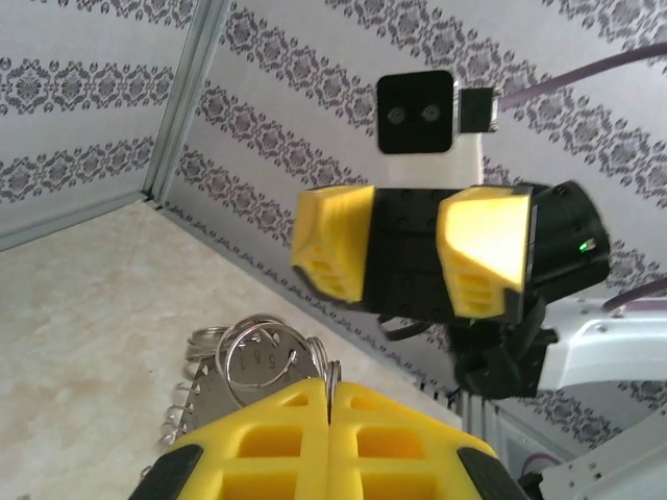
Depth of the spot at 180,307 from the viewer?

609 millimeters

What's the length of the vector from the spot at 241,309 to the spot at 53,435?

309 millimeters

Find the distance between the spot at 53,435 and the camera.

401 millimeters

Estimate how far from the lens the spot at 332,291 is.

188 millimeters

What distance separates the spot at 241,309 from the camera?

667 millimeters

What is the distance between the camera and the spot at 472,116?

204 millimeters

